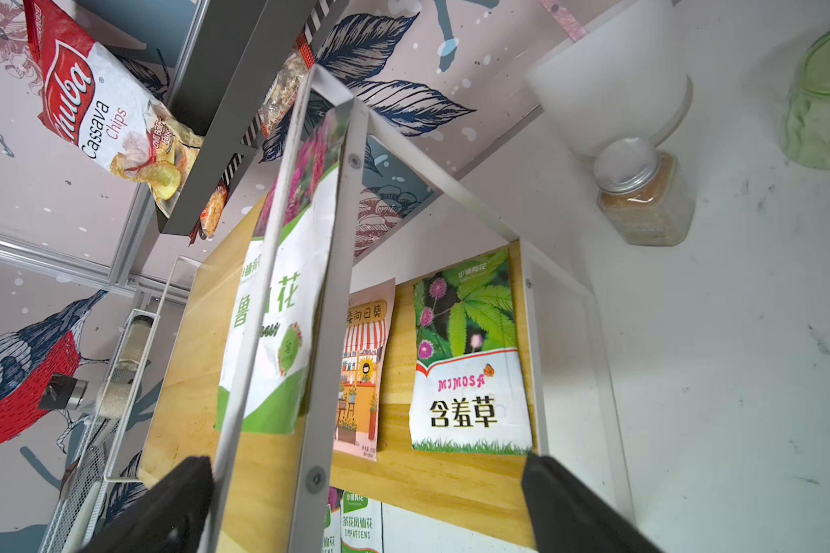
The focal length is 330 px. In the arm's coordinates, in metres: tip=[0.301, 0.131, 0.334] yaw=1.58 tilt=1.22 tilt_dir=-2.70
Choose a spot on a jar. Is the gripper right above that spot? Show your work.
Jar: at (647, 198)
Spot straight below the gripper: (661, 495)
Gap right in the image ≈ 0.085 m (measured parallel to the ground, though from here the point appears left of the landing spot)
Gap up in the image ≈ 0.193 m
Image right, in the arm's axes = (cos(yaw), sin(yaw)) = (cos(1.58), sin(1.58)) = (-0.009, 1.000)
Image up, in the arm's axes = (-sin(yaw), cos(yaw)) = (-1.000, -0.009)
Move = gap right · image right + gap up · image up = 0.085 · (-0.009, 1.000) + 0.193 · (-1.000, -0.009) = (-0.194, 0.083) m
Target = tip + move = (0.301, 0.131) + (-0.194, 0.083) = (0.107, 0.214) m
Distance to move = √((-0.194)² + 0.083²) = 0.211 m
Lined up (within 0.02 m)? 0.211 ≥ 0.02, so no
